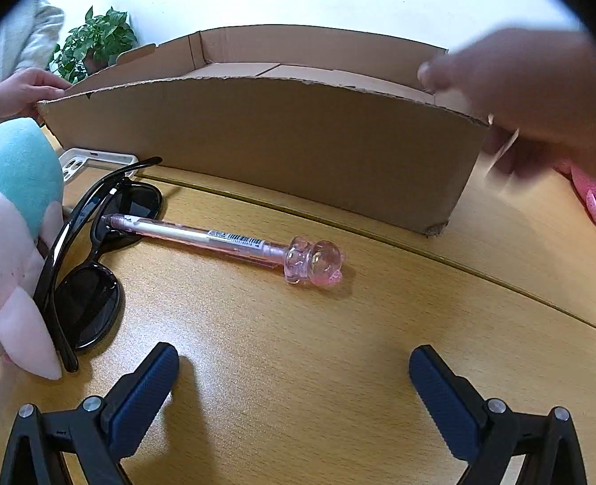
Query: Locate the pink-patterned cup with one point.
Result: No pink-patterned cup visible.
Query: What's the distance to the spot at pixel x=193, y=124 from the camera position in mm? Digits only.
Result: 146
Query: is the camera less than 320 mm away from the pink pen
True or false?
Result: True.
